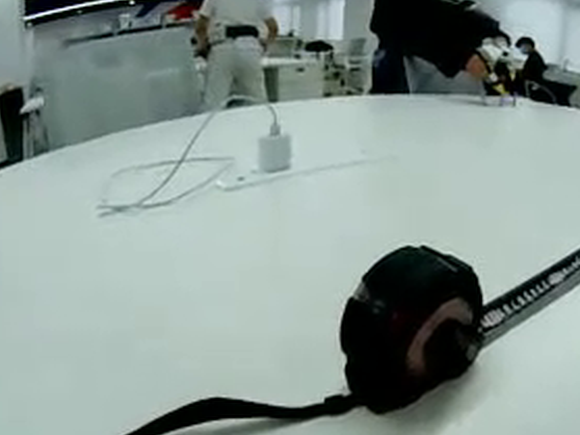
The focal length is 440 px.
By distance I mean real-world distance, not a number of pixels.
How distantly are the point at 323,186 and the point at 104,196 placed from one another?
12.34 inches

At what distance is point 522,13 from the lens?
5.260 metres

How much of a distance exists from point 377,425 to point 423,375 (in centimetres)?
3.8

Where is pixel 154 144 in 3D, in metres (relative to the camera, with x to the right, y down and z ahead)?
(-0.279, -0.156, 0.873)

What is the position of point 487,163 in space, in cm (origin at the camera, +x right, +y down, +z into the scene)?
(32.7, -10.3, 69.5)

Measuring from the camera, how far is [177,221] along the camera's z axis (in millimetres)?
494

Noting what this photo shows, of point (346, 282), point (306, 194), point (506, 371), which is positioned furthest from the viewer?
point (306, 194)

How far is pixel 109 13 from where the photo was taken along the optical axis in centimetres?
615.0

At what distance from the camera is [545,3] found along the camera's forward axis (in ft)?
16.196

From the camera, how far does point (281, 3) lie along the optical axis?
21.943 feet

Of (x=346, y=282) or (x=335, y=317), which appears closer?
(x=335, y=317)

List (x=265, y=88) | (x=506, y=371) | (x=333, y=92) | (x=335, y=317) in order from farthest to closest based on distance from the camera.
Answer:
(x=333, y=92) > (x=265, y=88) > (x=335, y=317) > (x=506, y=371)

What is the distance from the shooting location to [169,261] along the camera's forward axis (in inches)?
16.18

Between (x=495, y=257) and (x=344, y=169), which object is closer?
(x=495, y=257)

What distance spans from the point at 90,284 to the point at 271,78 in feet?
10.805

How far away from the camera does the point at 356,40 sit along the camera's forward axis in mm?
5719

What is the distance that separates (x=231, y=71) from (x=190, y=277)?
2899mm

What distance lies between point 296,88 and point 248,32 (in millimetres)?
764

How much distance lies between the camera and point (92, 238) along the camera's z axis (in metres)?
0.477

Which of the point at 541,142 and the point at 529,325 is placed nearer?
the point at 529,325

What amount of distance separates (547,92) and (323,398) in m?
2.045

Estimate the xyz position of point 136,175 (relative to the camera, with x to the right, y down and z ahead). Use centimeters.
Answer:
(-24.8, -7.5, 68.0)

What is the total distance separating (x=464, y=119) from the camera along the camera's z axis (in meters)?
1.070
